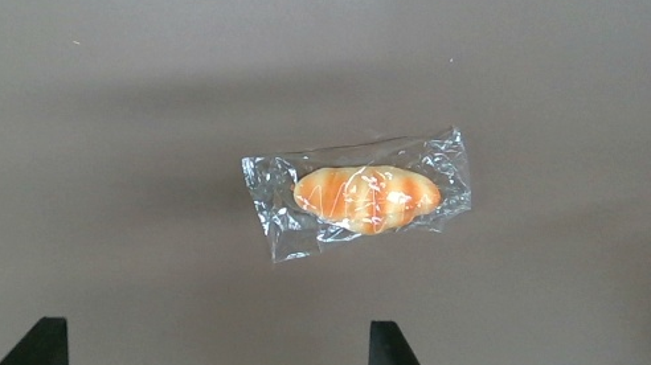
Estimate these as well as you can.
What gripper opening do I need for the roll at 363,197, in m?
0.061
Figure out the length of the roll at 363,197. Give it in m.
0.130
